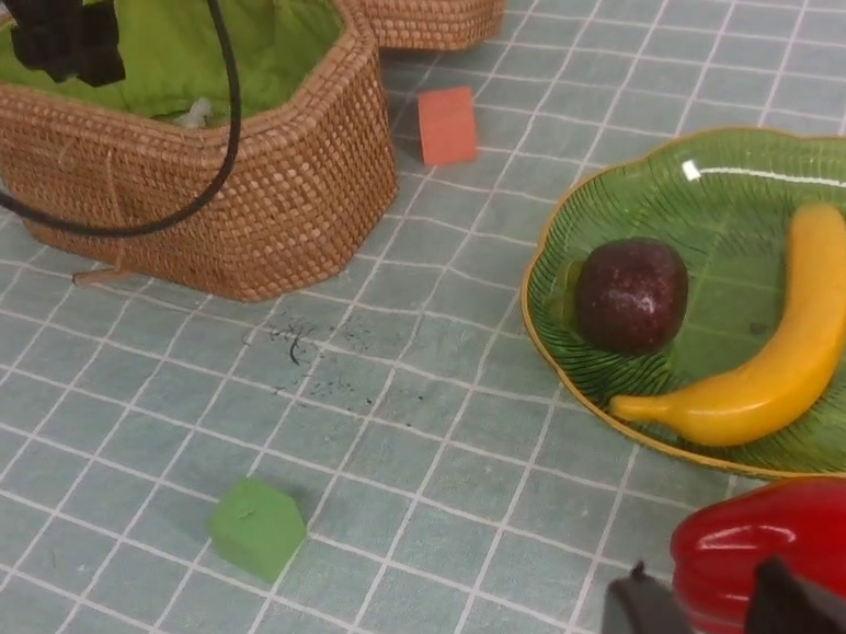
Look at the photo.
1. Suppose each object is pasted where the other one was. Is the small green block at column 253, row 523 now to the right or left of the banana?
Right
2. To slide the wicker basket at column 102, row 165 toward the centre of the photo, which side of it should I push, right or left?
Left
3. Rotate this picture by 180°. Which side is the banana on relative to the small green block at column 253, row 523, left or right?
Left
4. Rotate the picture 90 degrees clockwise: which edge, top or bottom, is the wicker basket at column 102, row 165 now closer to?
Top
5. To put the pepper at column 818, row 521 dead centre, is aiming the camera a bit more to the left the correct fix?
No
